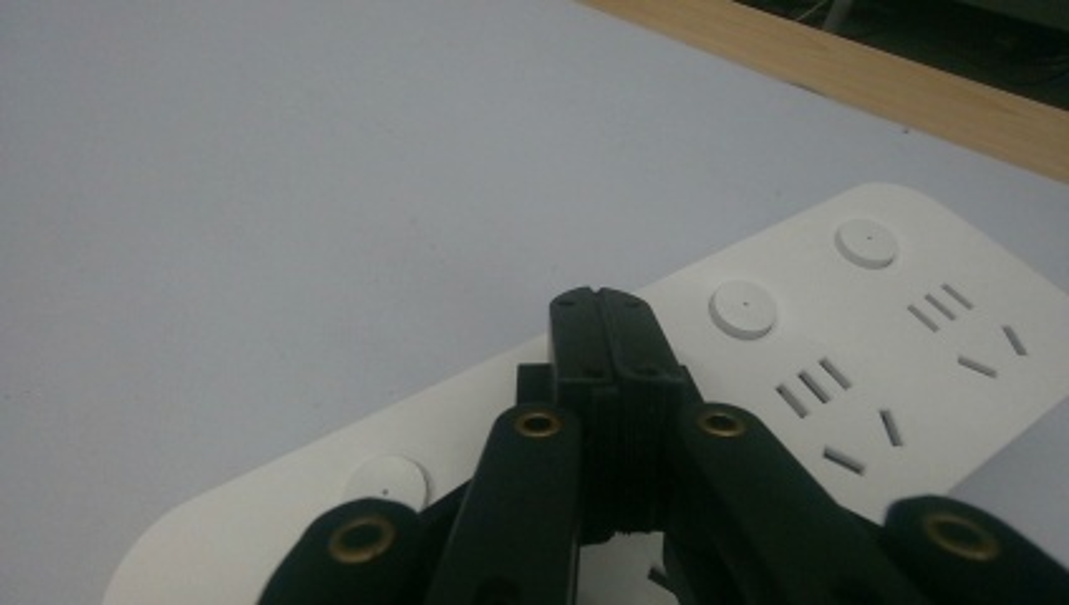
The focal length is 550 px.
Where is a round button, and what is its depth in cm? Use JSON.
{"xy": [739, 303], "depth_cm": 12.2}
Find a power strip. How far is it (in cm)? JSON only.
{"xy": [863, 323], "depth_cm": 12.2}
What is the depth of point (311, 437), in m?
0.14
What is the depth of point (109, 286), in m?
0.16
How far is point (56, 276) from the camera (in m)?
0.16
